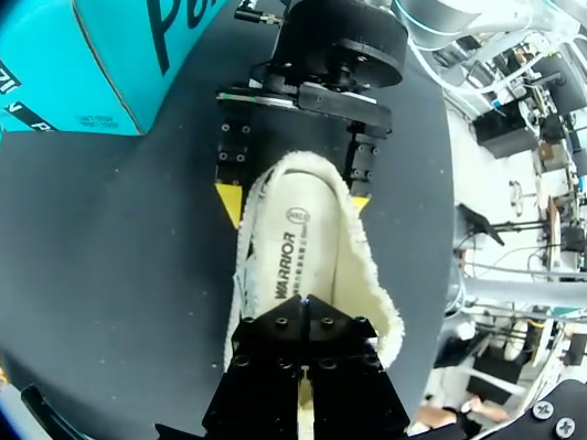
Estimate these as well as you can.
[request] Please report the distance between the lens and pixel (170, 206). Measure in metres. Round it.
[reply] I'd say 0.17 m.
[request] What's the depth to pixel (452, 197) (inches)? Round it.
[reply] Estimated at 11 in.
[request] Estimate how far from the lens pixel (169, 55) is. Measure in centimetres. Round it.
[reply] I'd estimate 14 cm.
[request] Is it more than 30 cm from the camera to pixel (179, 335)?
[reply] No
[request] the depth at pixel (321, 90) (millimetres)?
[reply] Approximately 138 mm.
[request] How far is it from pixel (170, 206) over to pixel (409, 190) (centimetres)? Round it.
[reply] Close to 25 cm.
